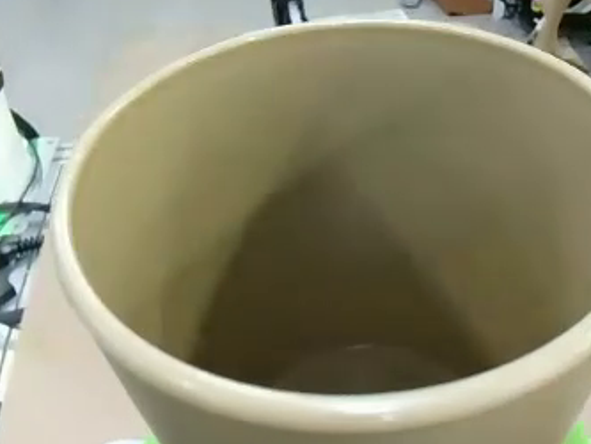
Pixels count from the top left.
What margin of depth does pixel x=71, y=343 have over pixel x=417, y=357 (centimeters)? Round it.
My estimate is 38 cm.
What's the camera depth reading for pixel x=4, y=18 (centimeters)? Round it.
Looks like 323 cm.
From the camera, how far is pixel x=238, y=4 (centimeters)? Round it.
About 310 cm from the camera.
